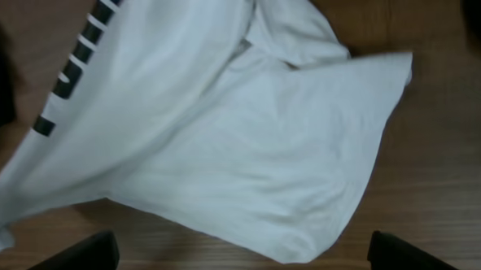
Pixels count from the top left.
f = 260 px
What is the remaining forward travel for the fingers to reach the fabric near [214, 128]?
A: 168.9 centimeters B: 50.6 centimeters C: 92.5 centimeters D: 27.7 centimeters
D
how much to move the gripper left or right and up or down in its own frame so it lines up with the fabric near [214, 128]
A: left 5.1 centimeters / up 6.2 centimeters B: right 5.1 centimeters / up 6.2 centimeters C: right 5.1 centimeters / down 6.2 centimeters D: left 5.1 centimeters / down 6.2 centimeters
D
